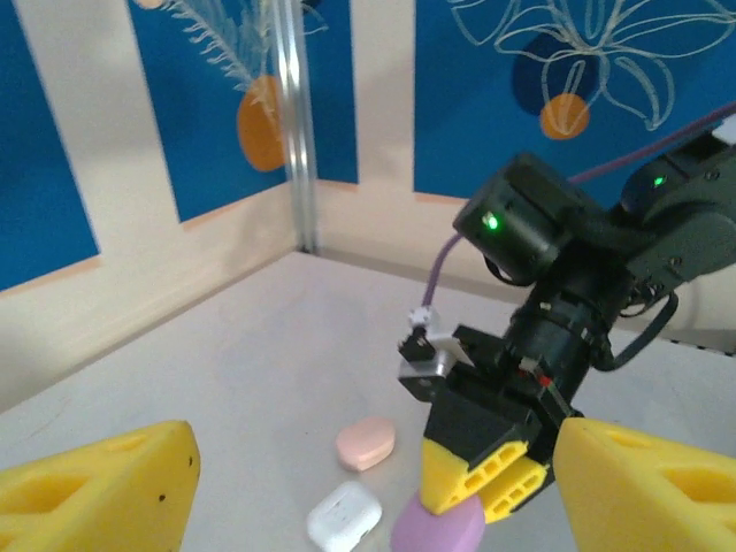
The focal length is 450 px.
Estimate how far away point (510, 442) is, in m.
0.24
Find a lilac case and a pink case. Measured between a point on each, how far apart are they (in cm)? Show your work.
Lilac case: at (453, 531), depth ≈ 23.8 cm
Pink case: at (366, 442), depth ≈ 42.6 cm
Gap across the image ≈ 5.2 cm
Depth gap = 42.6 - 23.8 = 18.8 cm
Total distance = √(gap across the image² + depth gap²) = √(5.2² + 18.8²) = 19.5 cm
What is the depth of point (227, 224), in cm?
76.6
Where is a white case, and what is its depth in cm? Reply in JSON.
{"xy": [340, 520], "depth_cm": 35.5}
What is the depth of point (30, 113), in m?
0.49
